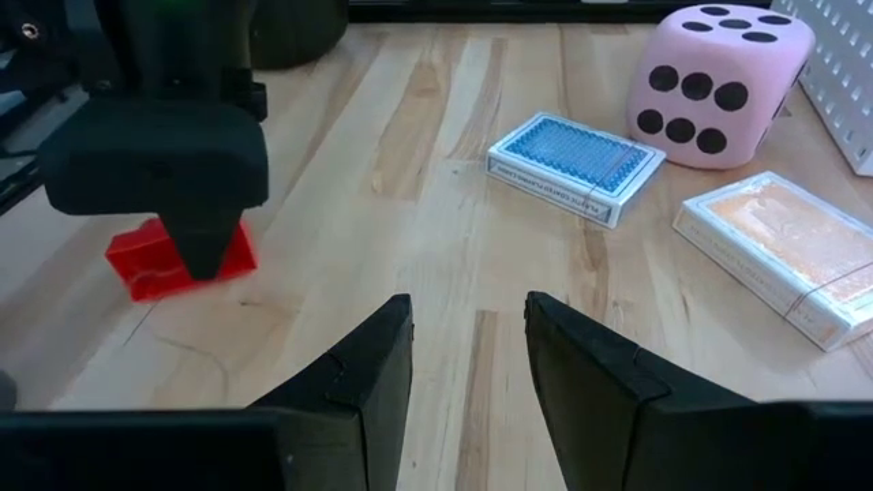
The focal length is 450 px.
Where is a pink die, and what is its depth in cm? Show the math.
Pixel: (726, 55)
Endpoints: (648, 46), (778, 111)
Size in the image = √((778 − 648)² + (111 − 46)²) = 145 px
True size ≈ 8.1 cm
Distance = focal length × true size ÷ size in the image = 450 × 8.1 ÷ 145 = 25.1 cm
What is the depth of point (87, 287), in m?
0.241
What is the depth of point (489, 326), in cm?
21.1
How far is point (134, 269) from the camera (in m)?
0.217
